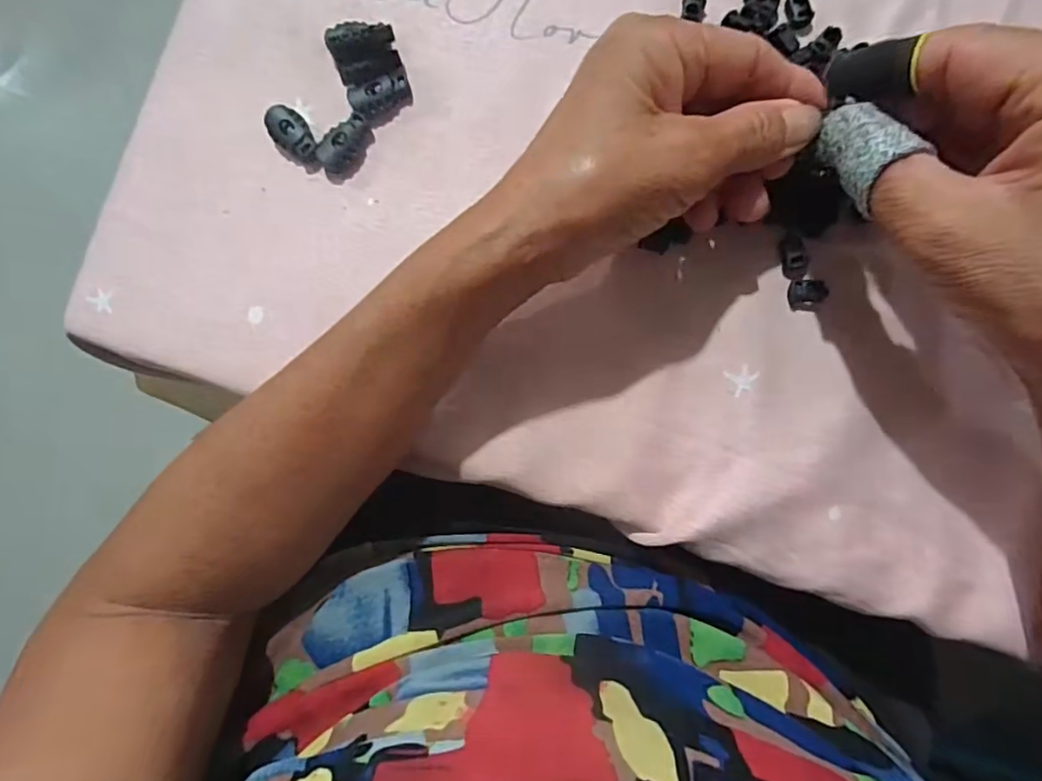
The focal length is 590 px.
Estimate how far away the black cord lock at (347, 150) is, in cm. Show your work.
Edges: (321, 169), (369, 123)
True size ≈ 3.1 cm
Size in pixels = √((369 - 321)² + (169 - 123)²) = 66 px
Distance from the camera = focal length · true size / size in pixels = 590 · 3.1 / 66 = 27.7 cm
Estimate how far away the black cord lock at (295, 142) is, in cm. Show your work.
Edges: (272, 105), (315, 170)
True size ≈ 3.7 cm
Size in pixels = √((315 - 272)² + (170 - 105)²) = 78 px
Distance from the camera = focal length · true size / size in pixels = 590 · 3.7 / 78 = 28.0 cm
